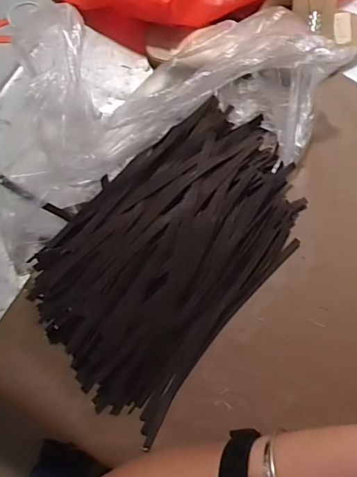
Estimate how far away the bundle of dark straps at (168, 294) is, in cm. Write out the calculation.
Endpoints: (261, 118), (76, 374)
Actual span: about 28.6 cm
Span in the image = sqrt((261 - 76)^2 + (374 - 118)^2) = 316 px
Focal length: about 440 px
Depth = focal length * actual span / span in the image = 440 * 28.6 / 316 = 39.8 cm
